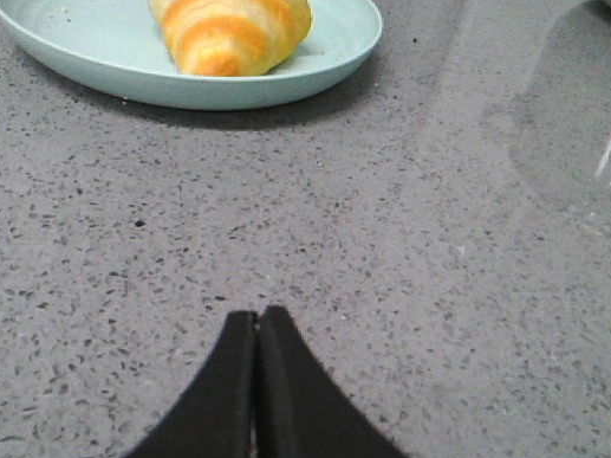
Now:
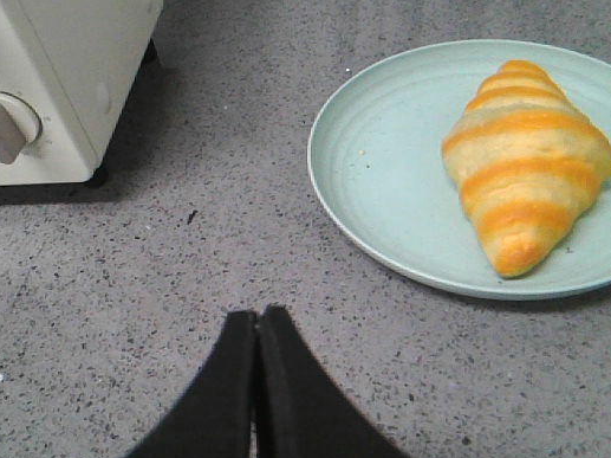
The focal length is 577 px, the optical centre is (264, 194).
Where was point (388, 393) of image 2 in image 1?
[50, 188]
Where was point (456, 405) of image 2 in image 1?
[134, 196]
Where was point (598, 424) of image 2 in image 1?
[284, 206]
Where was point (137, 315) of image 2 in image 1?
out of view
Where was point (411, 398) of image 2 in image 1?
[80, 191]
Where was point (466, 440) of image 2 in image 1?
[139, 223]
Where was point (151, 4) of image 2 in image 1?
out of view
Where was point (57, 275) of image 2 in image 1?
out of view
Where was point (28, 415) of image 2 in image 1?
out of view
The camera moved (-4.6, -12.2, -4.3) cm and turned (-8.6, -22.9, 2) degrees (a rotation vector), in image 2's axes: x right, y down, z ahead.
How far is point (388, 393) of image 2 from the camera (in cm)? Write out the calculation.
In image 1: (50, 188)
Lens distortion: small
With the camera's turn undone = (50, 188) rotated by (8.6, 22.9, -2) degrees = (287, 106)
Disparity in y = 106 - 393 = -287 px
Pixels from centre = 106 - 194 = -88 px
Depth = (focal length * move down - pixels from centre * move ahead) / disparity = (577 * (-12.2) - (-88) * (-4.3)) / (-287) = (-7039.4 - 378.4) / (-287) = -7417.8 / (-287) = 25.8 cm
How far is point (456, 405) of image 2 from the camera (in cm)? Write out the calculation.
In image 1: (134, 196)
Lens distortion: small
With the camera's turn undone = (134, 196) rotated by (8.6, 22.9, -2) degrees = (367, 108)
Disparity in y = 108 - 405 = -297 px
Pixels from centre = 108 - 194 = -86 px
Depth = (focal length * move down - pixels from centre * move ahead) / disparity = (577 * (-12.2) - (-86) * (-4.3)) / (-297) = (-7039.4 - 369.8) / (-297) = -7409.2 / (-297) = 24.9 cm
